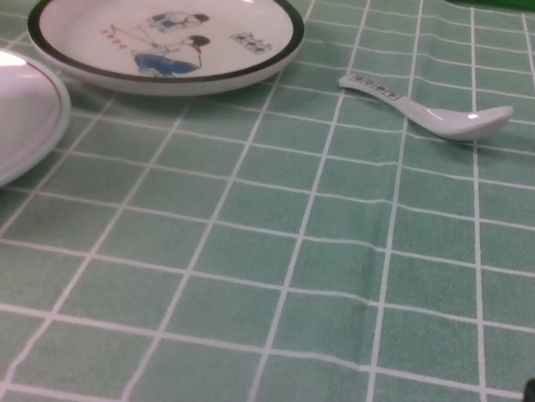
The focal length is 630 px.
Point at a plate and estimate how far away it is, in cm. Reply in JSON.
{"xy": [150, 47], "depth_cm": 46.1}
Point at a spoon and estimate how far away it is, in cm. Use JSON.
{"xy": [454, 125], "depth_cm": 41.4}
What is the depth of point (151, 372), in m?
0.267
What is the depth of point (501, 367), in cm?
29.1
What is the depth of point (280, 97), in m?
0.443
